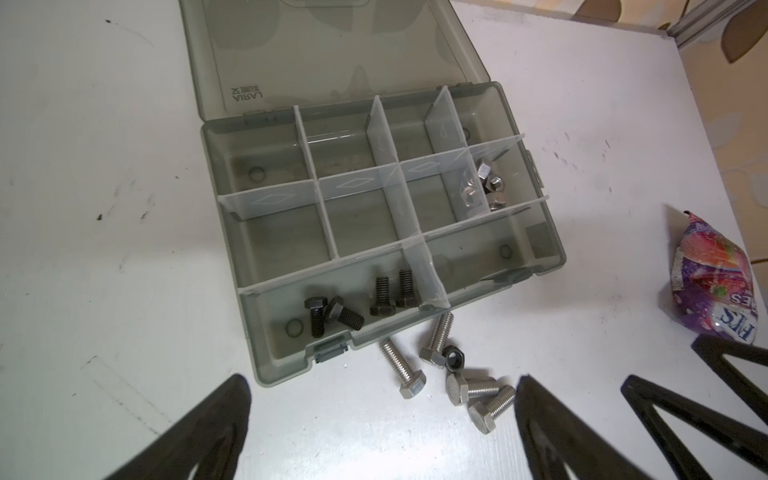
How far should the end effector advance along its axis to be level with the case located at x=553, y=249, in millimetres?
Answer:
181 millimetres ahead.
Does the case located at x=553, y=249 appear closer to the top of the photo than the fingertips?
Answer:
Yes.
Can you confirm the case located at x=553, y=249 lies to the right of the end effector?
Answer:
yes
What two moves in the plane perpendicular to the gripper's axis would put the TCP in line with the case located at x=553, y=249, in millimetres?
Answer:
Shift 176 millimetres to the right and 46 millimetres down.
